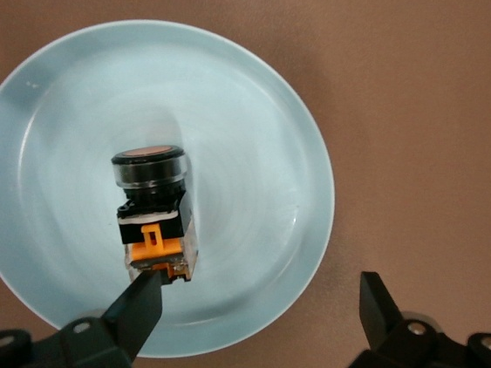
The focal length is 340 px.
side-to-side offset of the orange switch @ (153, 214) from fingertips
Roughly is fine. It comes to 5 cm left.
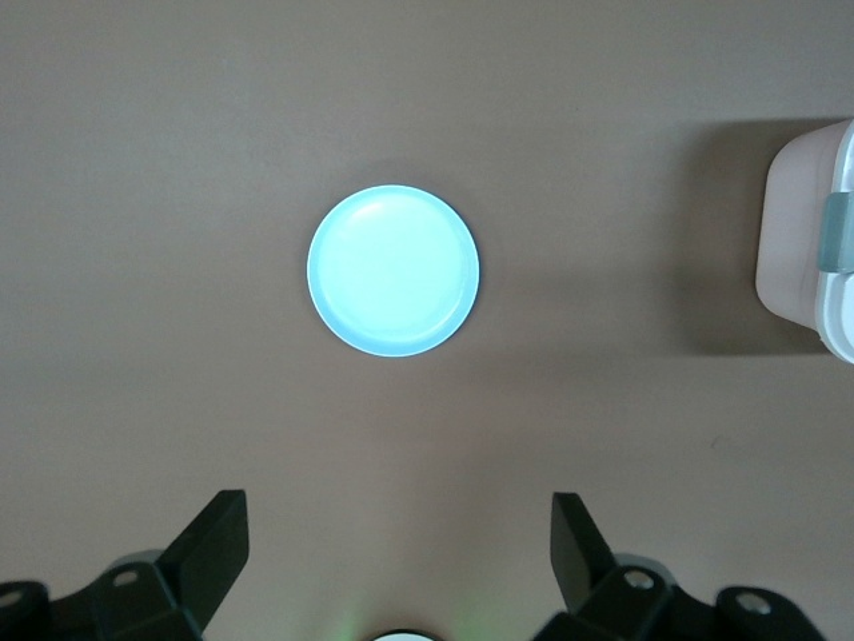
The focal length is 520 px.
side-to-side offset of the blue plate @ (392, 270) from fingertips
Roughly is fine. It comes to 3 cm left.
